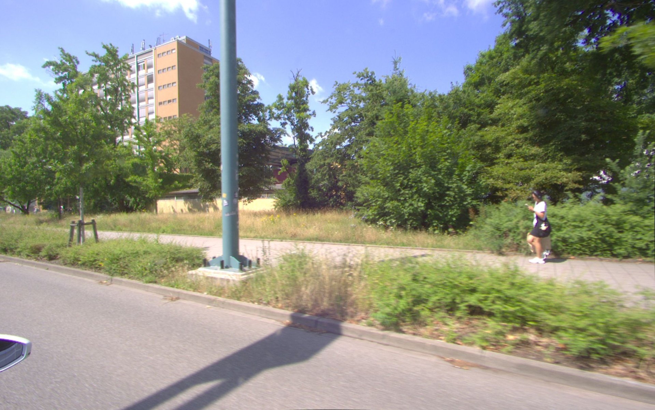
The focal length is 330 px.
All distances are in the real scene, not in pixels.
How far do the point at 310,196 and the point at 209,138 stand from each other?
10503 mm

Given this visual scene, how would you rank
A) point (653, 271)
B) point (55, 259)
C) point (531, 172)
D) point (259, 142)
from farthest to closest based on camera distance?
1. point (259, 142)
2. point (531, 172)
3. point (55, 259)
4. point (653, 271)

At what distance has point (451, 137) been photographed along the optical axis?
632 inches

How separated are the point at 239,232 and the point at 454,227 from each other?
987cm

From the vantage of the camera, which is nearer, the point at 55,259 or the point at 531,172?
the point at 55,259

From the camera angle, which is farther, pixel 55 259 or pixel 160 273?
pixel 55 259

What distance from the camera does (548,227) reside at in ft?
24.4

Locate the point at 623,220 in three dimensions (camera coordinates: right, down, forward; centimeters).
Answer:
(712, 23, 807)

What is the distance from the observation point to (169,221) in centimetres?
1982

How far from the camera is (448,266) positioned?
4873mm

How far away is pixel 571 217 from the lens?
8.51 metres

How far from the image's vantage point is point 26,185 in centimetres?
2797

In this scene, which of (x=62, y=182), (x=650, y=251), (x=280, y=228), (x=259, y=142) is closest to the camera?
(x=650, y=251)

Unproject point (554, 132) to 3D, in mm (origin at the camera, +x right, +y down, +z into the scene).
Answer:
(11269, -3753, 16645)

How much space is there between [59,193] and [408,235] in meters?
35.1

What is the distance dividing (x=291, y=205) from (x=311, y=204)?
3.26 m

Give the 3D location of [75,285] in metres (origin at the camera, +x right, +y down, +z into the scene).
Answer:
(-5.33, 1.49, 7.07)

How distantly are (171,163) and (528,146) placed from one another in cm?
3376

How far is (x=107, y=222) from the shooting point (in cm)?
2089

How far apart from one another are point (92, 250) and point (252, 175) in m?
14.0

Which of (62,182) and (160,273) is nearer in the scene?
(160,273)

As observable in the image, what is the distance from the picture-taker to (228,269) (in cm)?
649

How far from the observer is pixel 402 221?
12922mm
